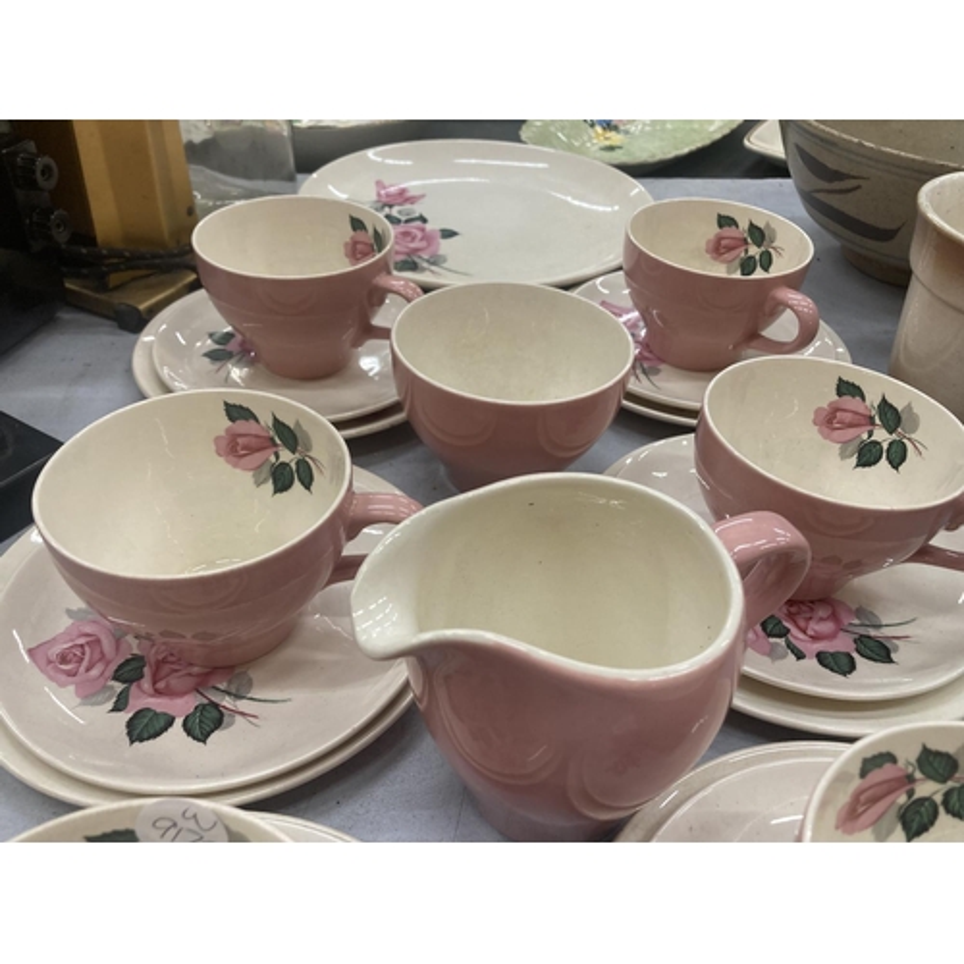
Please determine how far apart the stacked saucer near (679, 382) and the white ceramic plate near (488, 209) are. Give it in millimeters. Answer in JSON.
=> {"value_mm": 222}
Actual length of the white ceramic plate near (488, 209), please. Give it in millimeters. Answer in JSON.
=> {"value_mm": 195}
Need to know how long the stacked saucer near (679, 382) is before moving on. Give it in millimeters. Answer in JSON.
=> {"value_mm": 137}
